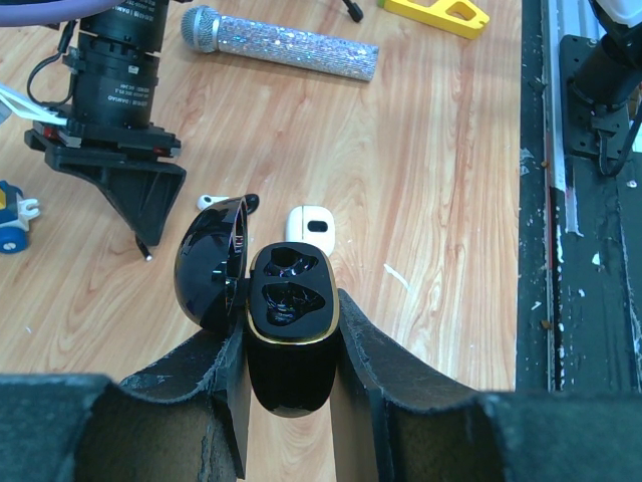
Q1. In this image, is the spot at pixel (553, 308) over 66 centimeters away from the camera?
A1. no

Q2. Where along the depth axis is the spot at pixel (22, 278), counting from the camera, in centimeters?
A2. Its depth is about 37.2 centimeters.

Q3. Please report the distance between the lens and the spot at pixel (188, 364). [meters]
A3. 0.082 meters.

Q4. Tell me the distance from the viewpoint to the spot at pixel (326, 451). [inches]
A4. The spot at pixel (326, 451) sits about 13.0 inches away.

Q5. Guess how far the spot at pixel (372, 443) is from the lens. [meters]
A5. The camera is 0.069 meters from the spot at pixel (372, 443).

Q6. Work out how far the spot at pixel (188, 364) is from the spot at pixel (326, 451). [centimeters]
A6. ~28.6 centimeters

